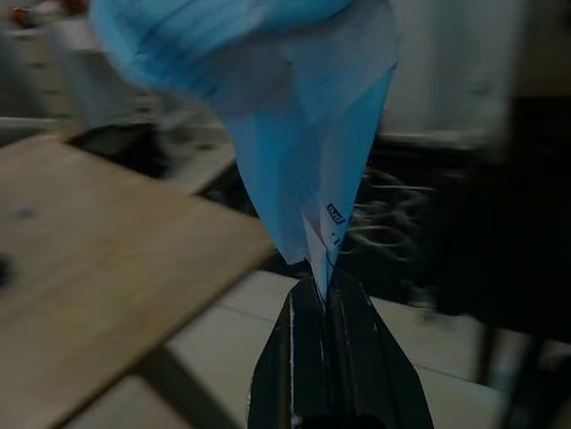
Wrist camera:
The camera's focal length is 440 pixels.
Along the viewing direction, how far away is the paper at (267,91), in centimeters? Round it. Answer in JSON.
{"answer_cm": 10}
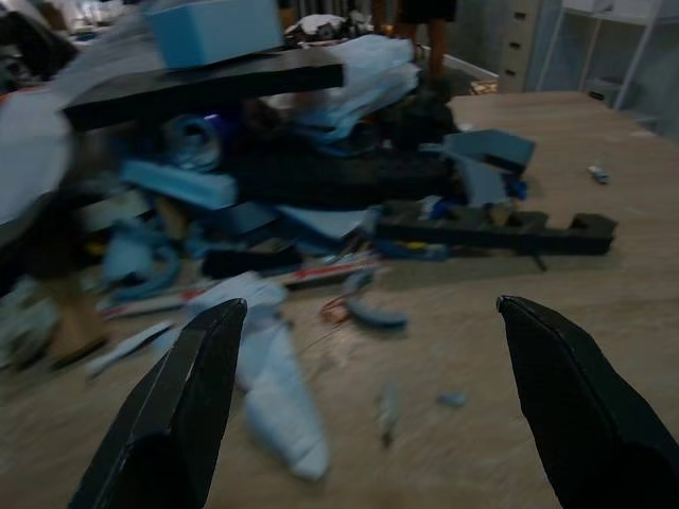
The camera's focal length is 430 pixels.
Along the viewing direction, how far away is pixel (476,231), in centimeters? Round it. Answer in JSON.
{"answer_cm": 35}
